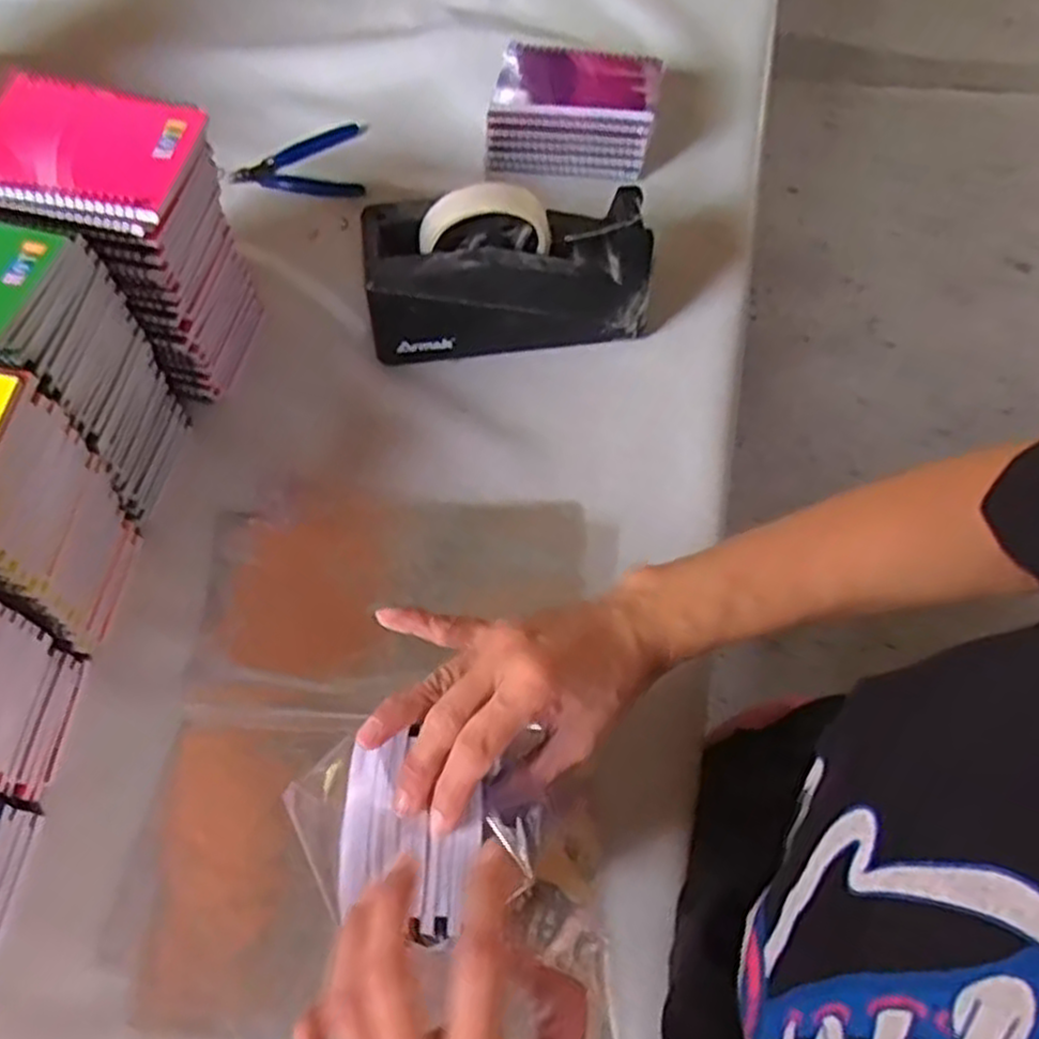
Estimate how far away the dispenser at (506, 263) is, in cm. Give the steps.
Opposite edges: (364, 283), (653, 251)
Actual size ≈ 21.0 cm
Size in the image = √((653 - 364)² + (283 - 251)²) = 291 px
Focal length ≈ 800 px
Distance = focal length × actual size / size in the image = 800 × 21.0 / 291 = 57.7 cm
